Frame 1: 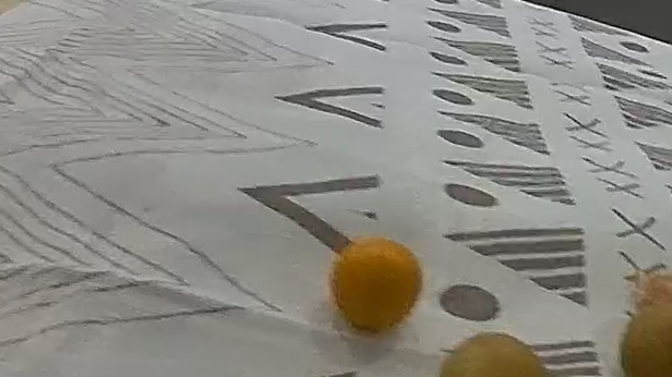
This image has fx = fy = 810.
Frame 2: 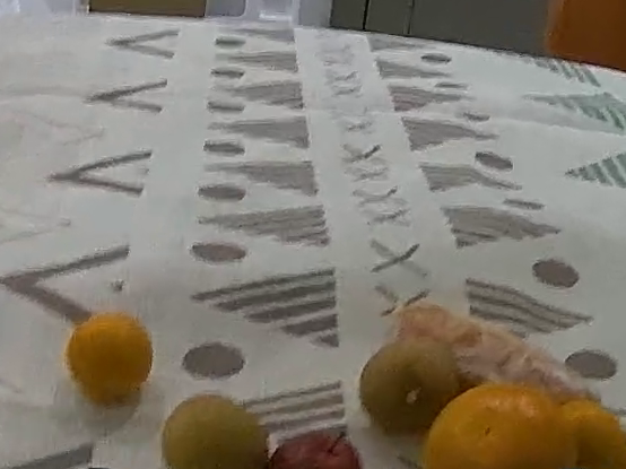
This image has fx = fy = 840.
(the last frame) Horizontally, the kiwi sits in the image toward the left.
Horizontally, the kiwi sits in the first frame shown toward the right.
